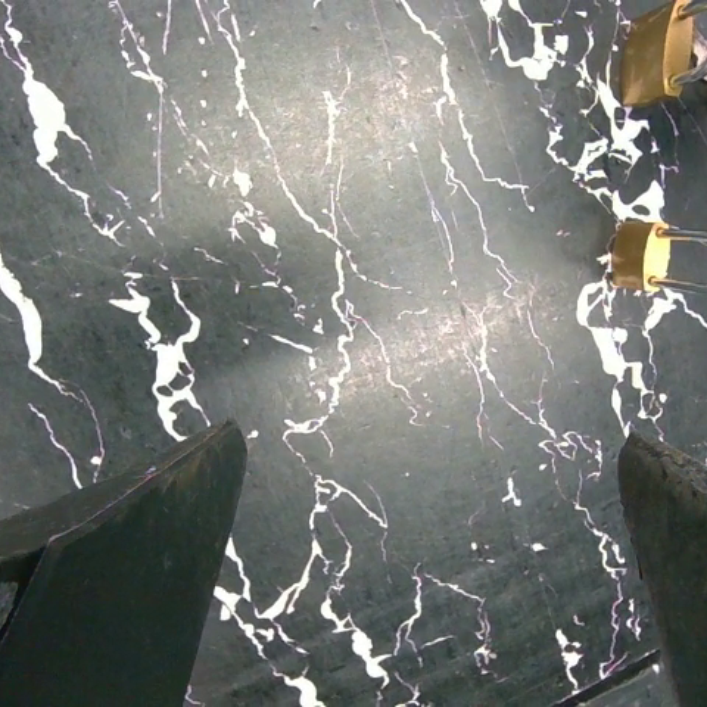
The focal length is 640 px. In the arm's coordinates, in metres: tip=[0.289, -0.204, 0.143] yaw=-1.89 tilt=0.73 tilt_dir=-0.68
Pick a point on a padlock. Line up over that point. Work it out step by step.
Padlock: at (657, 52)
Going straight down, the gripper lands at: (338, 342)
Error right in the image ≈ 0.126 m
Error up in the image ≈ 0.118 m
Image right, in the arm's axes = (cos(yaw), sin(yaw)) = (cos(-1.89), sin(-1.89)) = (-0.314, -0.949)
Image up, in the arm's axes = (-sin(yaw), cos(yaw)) = (0.949, -0.314)
Move = error right × image right + error up × image up = 0.126 × (-0.314, -0.949) + 0.118 × (0.949, -0.314) = (0.072, -0.157) m
Goal = tip + move = (0.289, -0.204) + (0.072, -0.157) = (0.361, -0.361) m
Distance to move = √(0.072² + (-0.157)²) = 0.173 m
Already lined up (within 0.02 m)? 0.173 ≥ 0.02, so no
